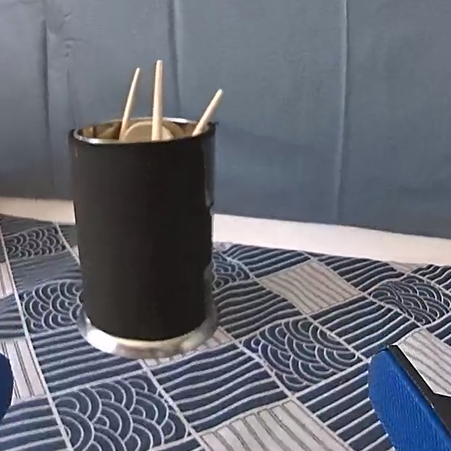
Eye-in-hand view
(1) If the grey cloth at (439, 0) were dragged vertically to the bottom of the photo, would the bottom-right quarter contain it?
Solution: Yes
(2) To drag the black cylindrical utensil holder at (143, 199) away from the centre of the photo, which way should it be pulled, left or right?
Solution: Left
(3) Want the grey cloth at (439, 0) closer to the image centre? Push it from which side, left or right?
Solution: Right
